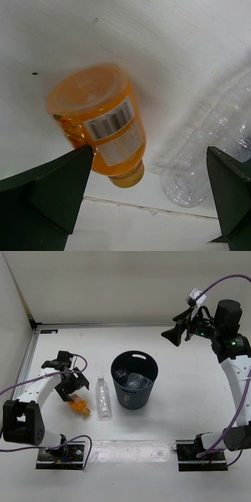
how far from the orange bottle at (99, 123) are the gripper tips right now
Report lengths in cm. Just the number.
4.0
